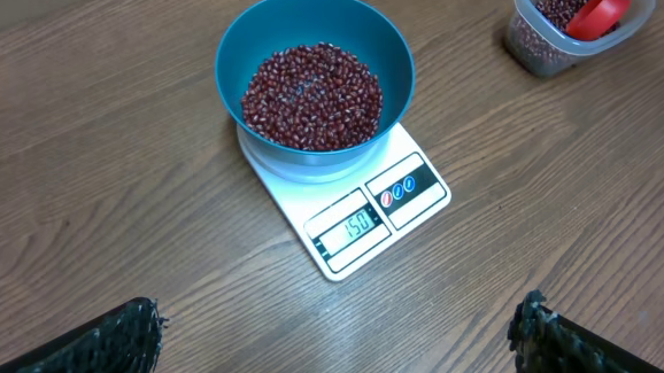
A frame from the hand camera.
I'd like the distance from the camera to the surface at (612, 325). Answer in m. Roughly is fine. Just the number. 0.35
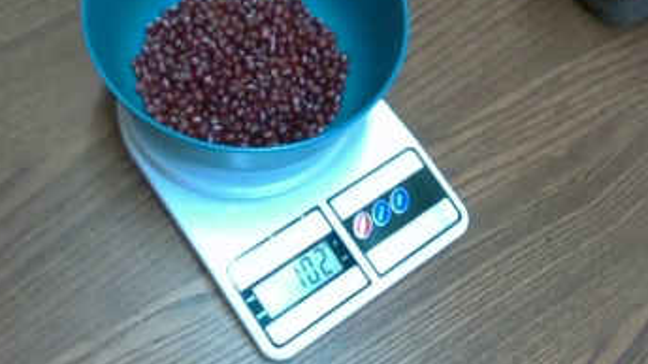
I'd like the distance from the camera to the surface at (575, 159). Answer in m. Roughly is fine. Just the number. 0.43
